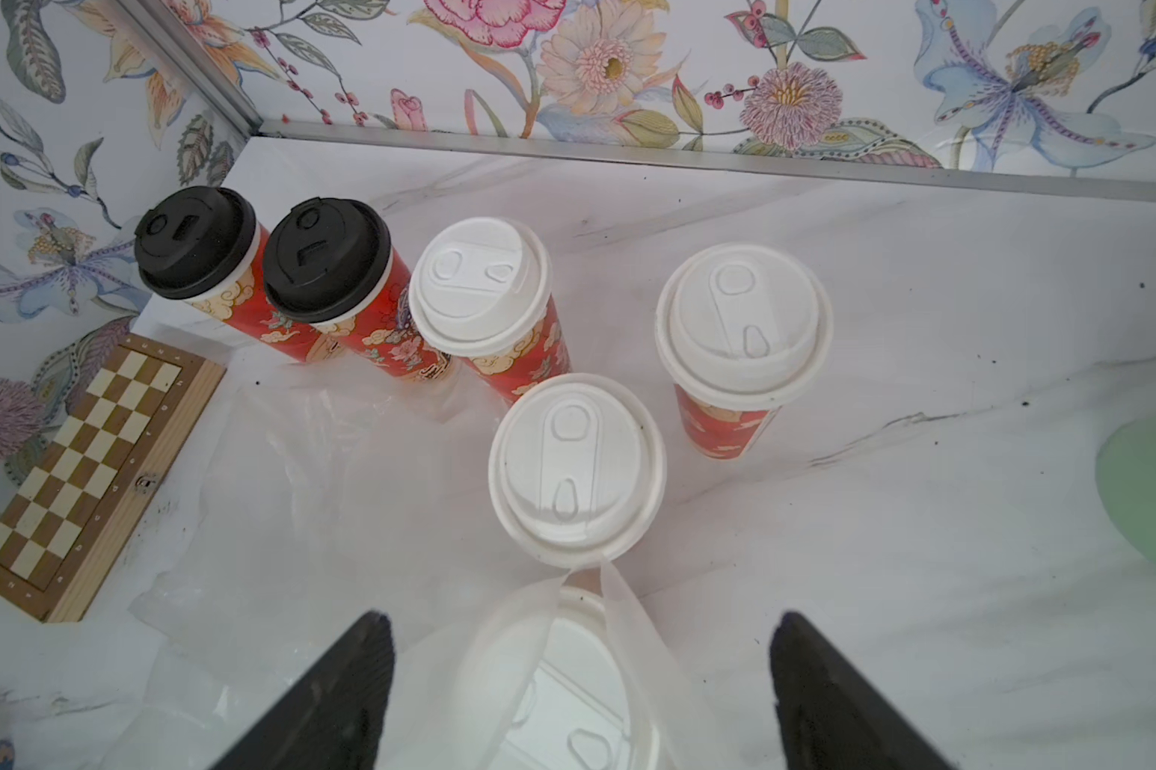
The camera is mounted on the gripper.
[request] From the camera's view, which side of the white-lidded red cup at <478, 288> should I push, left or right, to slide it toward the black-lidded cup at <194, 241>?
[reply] Right.
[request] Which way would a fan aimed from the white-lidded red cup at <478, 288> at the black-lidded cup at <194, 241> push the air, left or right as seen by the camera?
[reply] Left.
